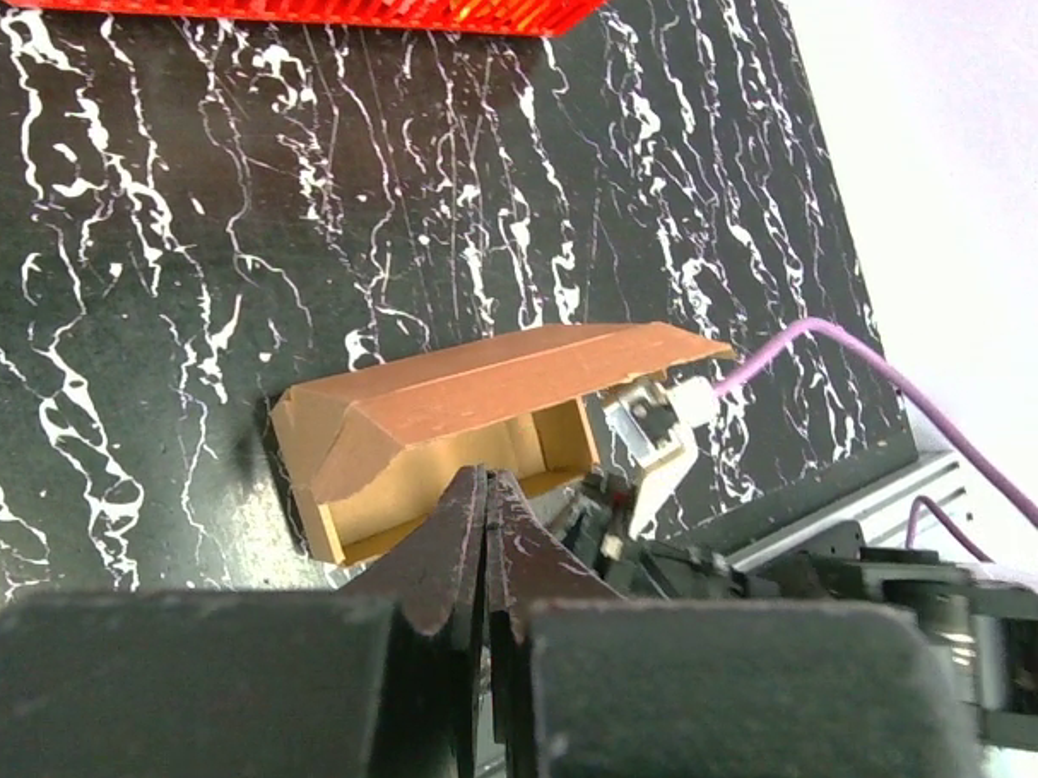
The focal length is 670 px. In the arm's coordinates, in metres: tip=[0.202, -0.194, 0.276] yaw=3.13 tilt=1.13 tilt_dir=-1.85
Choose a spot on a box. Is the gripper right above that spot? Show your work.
Box: pixel (375, 440)
Spot straight below the gripper: (259, 508)
Error right in the picture ~ 0.012 m
Error up in the picture ~ 0.022 m
Picture right, in the arm's axes = (cos(yaw), sin(yaw)) = (cos(3.13), sin(3.13)) = (-1.000, 0.012)
Picture up, in the arm's axes = (-sin(yaw), cos(yaw)) = (-0.012, -1.000)
Move = error right * picture right + error up * picture up = 0.012 * (-1.000, 0.012) + 0.022 * (-0.012, -1.000) = (-0.012, -0.022) m
Goal = tip + move = (0.202, -0.194) + (-0.012, -0.022) = (0.190, -0.216) m
Length of the move = sqrt((-0.012)**2 + (-0.022)**2) = 0.025 m
Lined up (within 0.02 m)? 0.025 >= 0.02, so no
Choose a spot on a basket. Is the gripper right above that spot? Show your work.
Basket: pixel (488, 5)
Spot straight below the gripper: (259, 508)
Error right in the picture ~ 0.117 m
Error up in the picture ~ 0.344 m
Picture right, in the arm's axes = (cos(yaw), sin(yaw)) = (cos(3.13), sin(3.13)) = (-1.000, 0.012)
Picture up, in the arm's axes = (-sin(yaw), cos(yaw)) = (-0.012, -1.000)
Move = error right * picture right + error up * picture up = 0.117 * (-1.000, 0.012) + 0.344 * (-0.012, -1.000) = (-0.121, -0.343) m
Goal = tip + move = (0.202, -0.194) + (-0.121, -0.343) = (0.081, -0.537) m
Length of the move = sqrt((-0.121)**2 + (-0.343)**2) = 0.364 m
Lined up (within 0.02 m)? 0.364 >= 0.02, so no
